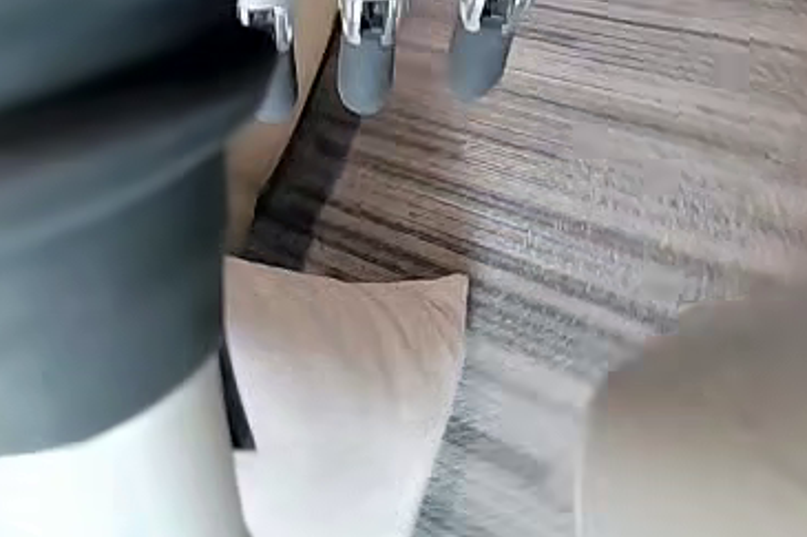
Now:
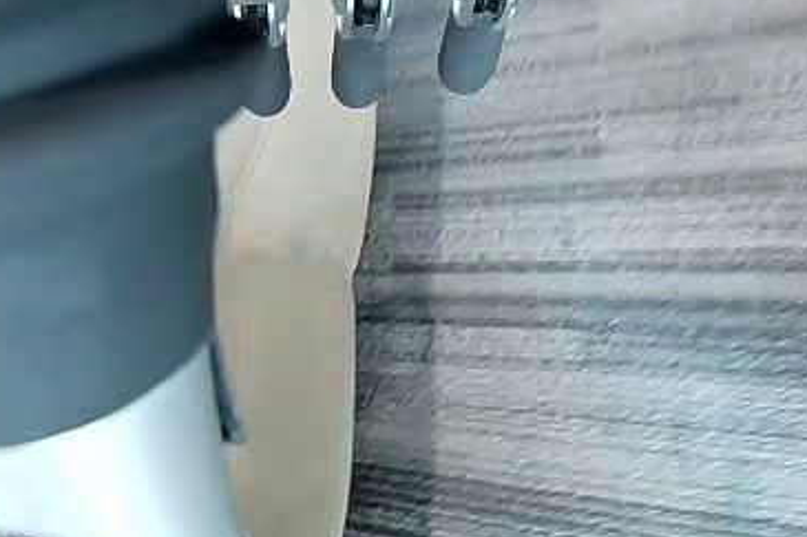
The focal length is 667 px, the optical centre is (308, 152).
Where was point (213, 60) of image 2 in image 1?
on the gripper
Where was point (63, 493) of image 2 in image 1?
on the gripper
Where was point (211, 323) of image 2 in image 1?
on the gripper
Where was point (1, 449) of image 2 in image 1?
on the gripper
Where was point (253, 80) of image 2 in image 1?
on the gripper
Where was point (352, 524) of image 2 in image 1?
hidden
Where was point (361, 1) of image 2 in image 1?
on the gripper
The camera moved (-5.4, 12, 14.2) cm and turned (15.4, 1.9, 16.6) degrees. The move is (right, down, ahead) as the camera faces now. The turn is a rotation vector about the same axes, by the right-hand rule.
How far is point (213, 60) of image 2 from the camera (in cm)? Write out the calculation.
Match in image 1: it moves with the camera, so can't triangulate
Depth by eye ≈ 6.0 cm
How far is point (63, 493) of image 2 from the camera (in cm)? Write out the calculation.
Match in image 1: it moves with the camera, so can't triangulate
Depth by eye ≈ 6.4 cm
